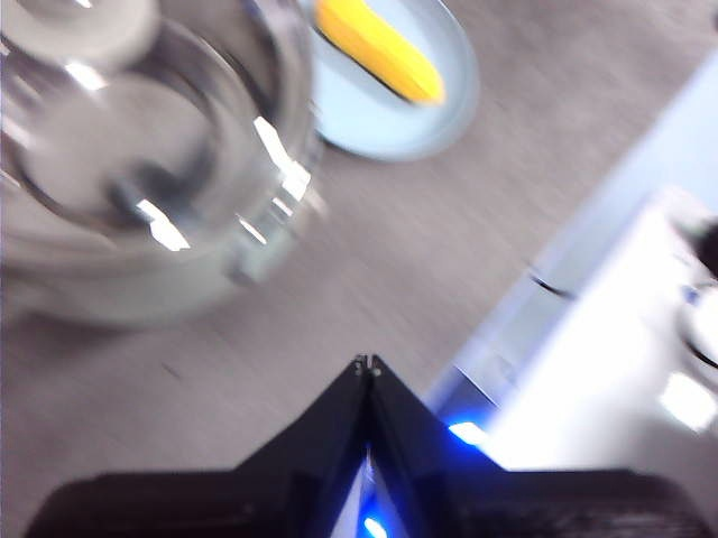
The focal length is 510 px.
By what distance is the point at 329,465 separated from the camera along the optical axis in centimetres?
7.9

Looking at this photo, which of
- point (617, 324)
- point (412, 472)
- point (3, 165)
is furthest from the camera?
point (617, 324)

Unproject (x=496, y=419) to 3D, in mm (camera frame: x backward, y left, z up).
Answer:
(-405, -102, -119)

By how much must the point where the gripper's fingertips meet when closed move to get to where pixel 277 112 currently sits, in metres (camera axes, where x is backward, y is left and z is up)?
(-0.173, 0.053, 0.121)

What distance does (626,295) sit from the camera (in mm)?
466

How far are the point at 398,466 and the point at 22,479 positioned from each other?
34.0 cm

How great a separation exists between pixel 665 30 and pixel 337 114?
424 millimetres

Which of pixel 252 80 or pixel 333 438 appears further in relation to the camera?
pixel 252 80

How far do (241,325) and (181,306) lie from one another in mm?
63

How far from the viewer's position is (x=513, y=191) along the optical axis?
18.53 inches

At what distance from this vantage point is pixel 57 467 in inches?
12.82

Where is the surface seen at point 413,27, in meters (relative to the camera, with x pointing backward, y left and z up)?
(-0.482, -0.043, 0.228)

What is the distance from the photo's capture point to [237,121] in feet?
1.188

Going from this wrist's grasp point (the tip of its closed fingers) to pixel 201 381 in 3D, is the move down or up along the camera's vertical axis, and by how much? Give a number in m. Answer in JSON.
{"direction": "down", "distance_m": 0.052}

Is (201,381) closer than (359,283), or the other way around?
(201,381)

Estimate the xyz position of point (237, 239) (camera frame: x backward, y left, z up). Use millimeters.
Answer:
(-278, 71, 17)

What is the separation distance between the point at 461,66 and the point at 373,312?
0.249 meters

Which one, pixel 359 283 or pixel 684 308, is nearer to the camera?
pixel 359 283

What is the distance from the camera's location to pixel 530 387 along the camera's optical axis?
1.376 ft

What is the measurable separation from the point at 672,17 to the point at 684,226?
27.2 cm

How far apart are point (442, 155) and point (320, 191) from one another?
12.1 centimetres

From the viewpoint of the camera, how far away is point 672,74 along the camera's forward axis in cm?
56.9

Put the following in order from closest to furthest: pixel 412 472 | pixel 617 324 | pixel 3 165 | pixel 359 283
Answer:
1. pixel 412 472
2. pixel 3 165
3. pixel 359 283
4. pixel 617 324

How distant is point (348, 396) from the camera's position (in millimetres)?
105

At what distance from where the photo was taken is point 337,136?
430mm

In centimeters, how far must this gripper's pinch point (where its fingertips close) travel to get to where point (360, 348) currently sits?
26.4

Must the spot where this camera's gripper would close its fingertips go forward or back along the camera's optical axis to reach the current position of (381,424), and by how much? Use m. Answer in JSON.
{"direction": "back", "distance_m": 0.037}
